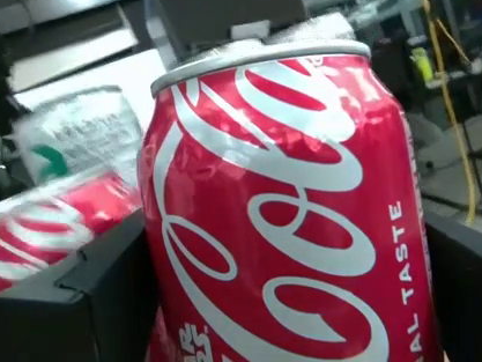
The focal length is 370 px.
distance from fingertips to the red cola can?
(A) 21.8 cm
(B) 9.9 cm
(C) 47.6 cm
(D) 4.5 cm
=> D
